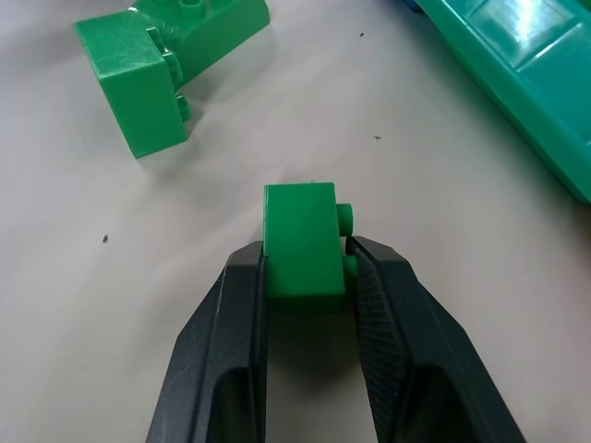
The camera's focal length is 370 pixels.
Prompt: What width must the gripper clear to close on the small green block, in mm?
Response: 18mm

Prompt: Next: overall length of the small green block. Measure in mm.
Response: 32mm

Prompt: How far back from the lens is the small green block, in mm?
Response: 87mm

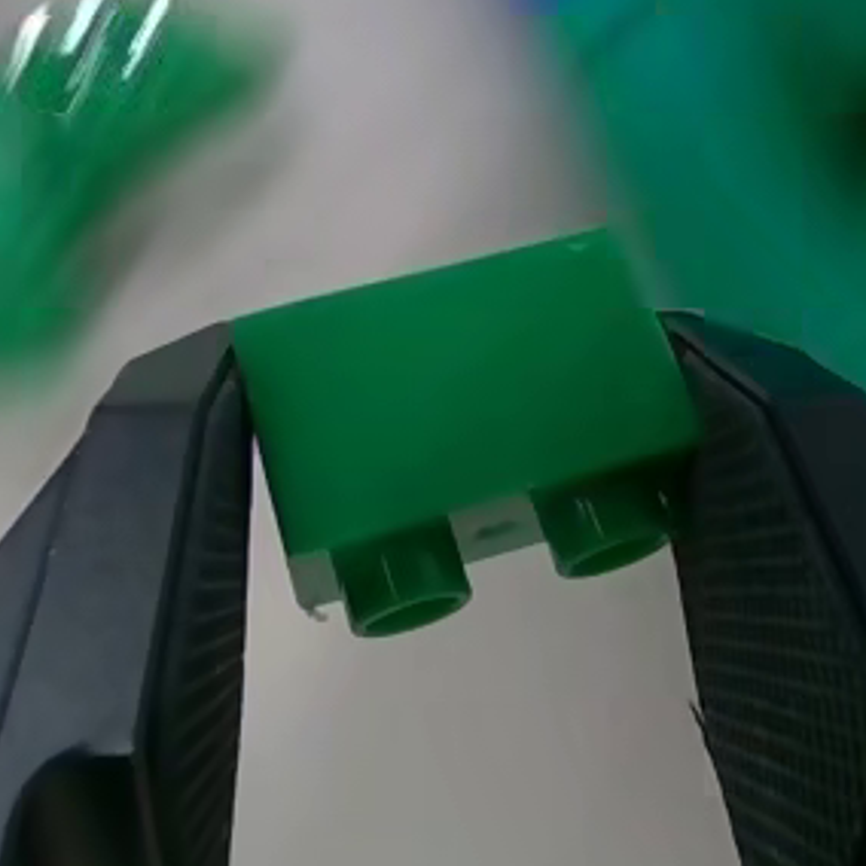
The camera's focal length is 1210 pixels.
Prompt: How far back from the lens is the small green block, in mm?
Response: 87mm

